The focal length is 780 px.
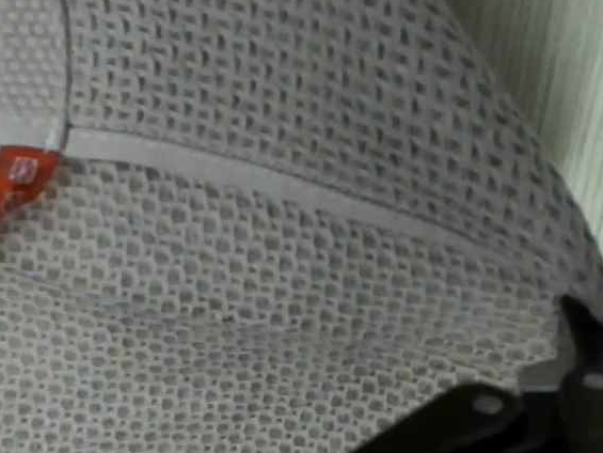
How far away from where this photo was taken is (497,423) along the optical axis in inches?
4.29

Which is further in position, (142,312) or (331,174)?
(142,312)

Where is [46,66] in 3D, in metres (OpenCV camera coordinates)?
(-0.062, -0.039, 0.213)

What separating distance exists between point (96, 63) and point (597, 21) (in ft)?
0.438

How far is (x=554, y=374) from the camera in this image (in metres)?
0.125

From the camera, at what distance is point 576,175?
0.227m

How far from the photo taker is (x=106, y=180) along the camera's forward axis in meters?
0.222

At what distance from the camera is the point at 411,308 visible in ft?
0.684

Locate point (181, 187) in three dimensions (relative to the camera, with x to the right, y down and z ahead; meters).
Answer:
(-0.030, -0.010, 0.218)

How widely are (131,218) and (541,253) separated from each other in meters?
0.115

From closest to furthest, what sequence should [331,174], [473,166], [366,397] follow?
[473,166] → [331,174] → [366,397]

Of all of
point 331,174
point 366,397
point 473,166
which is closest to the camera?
point 473,166

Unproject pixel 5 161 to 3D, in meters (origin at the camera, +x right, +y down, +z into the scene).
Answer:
(-0.076, -0.017, 0.226)

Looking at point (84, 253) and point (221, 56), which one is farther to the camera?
point (84, 253)

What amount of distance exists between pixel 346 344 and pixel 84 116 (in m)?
0.090

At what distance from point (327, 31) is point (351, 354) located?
0.089 metres

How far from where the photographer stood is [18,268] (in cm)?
23.7

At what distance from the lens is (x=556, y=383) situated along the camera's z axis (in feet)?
0.401

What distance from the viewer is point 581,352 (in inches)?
5.02

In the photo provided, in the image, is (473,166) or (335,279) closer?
(473,166)

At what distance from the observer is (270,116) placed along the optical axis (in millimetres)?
200

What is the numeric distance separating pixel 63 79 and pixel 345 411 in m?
0.115

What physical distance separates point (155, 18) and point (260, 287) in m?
0.074
